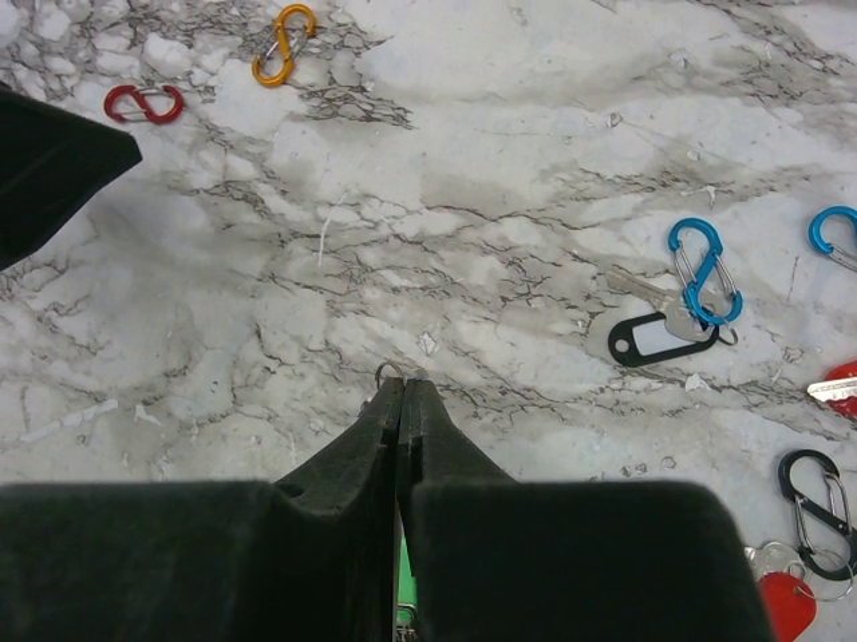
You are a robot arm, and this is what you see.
Between the blue clip near (694, 280) and the red clip near (126, 90), the more distant from the lens is the red clip.
The blue clip near (694, 280) is approximately 19 mm in width.
Lengthwise, the blue clip near (694, 280) comes in at around 51 mm.
